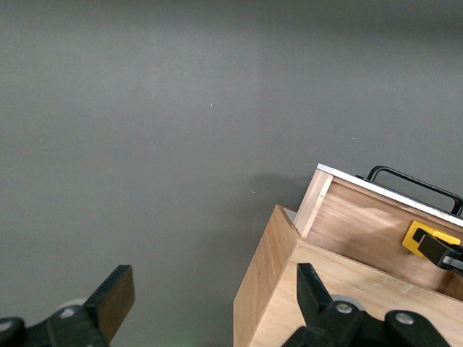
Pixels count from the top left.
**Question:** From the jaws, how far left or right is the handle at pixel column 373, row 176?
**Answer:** 231 millimeters right

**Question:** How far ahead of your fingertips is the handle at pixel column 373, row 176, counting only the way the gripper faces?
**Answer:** about 282 millimeters

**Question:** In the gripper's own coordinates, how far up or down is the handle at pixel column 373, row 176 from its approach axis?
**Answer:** 37 millimeters up

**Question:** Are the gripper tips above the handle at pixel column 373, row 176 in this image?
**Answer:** no

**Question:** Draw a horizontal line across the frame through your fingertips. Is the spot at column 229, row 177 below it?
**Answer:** no

